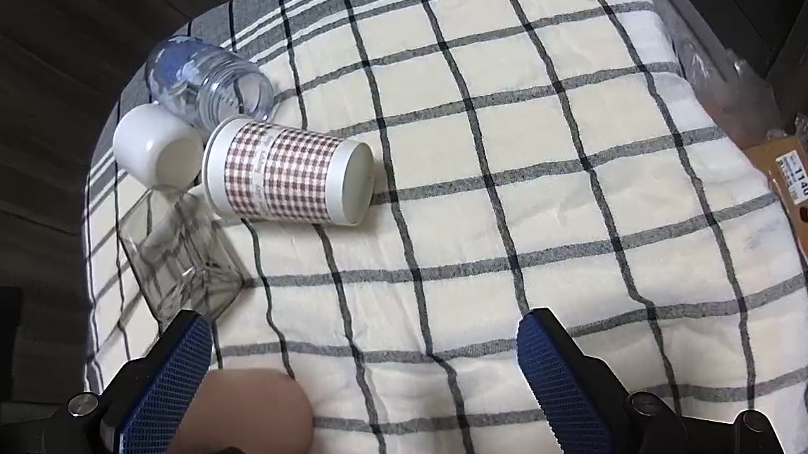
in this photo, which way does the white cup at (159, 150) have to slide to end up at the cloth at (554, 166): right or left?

Right

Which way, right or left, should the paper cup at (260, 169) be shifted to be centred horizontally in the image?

Right

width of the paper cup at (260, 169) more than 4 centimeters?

Yes

